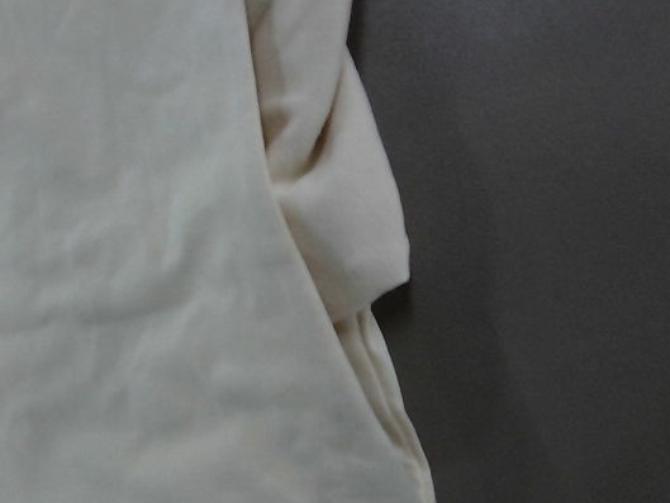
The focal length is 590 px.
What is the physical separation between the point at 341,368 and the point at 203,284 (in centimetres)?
4.6

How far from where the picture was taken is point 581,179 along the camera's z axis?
0.150 m

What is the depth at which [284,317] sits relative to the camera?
16.3cm

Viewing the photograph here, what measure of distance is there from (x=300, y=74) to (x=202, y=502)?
12.3 cm

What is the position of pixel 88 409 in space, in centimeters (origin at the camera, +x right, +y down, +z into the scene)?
(-7.4, 4.8, 17.4)

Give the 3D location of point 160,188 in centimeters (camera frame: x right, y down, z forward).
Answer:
(-5.1, -1.8, 16.8)

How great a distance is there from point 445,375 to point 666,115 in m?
0.085

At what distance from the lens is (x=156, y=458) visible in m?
0.170

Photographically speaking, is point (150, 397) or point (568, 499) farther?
point (150, 397)

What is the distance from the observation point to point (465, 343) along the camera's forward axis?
0.155m

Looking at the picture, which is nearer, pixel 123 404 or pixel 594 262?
pixel 594 262

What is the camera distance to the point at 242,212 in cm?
16.4

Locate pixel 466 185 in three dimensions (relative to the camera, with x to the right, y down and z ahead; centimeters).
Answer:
(3.5, -1.7, 15.5)

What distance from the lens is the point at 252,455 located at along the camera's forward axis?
164mm

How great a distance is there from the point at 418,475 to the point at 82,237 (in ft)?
0.387

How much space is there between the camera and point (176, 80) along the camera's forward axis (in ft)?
0.540

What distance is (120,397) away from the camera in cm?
17.2

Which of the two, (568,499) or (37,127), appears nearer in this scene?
(568,499)

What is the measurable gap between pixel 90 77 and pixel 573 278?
0.478ft

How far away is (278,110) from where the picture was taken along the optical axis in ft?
0.522

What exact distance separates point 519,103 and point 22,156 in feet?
0.481
